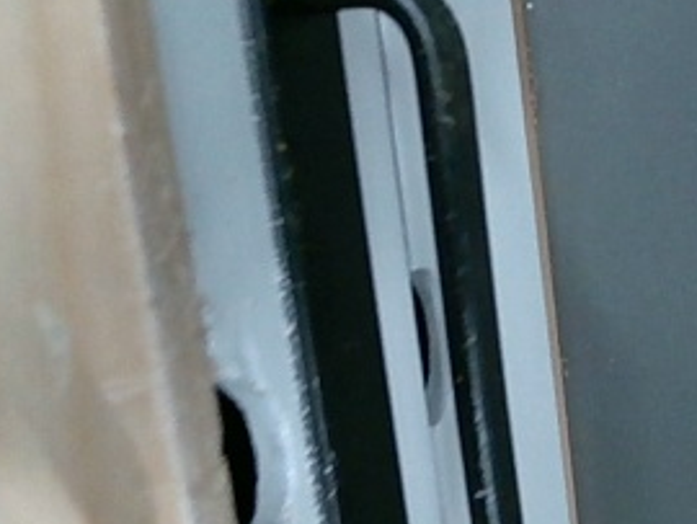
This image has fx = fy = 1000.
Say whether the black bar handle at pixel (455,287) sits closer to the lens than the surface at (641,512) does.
yes

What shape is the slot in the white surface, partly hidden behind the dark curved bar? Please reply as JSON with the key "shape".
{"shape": "elongated oval"}

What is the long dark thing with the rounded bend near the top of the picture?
It looks like a black bar handle.

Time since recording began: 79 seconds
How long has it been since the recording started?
79 seconds

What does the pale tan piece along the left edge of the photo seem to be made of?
Wood

